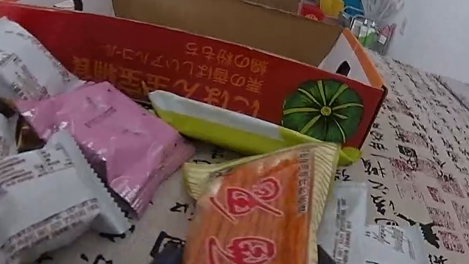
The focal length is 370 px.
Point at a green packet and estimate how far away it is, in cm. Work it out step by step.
Location: (222, 124)
Edges: (226, 148), (237, 112)
Apparent size = √((237 - 226)² + (148 - 112)²) = 38 px
Actual size ≈ 2.3 cm
Depth = focal length × actual size / apparent size = 370 × 2.3 / 38 = 22.4 cm
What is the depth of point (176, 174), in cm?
22.4
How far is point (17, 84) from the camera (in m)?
0.183
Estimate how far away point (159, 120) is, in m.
0.224
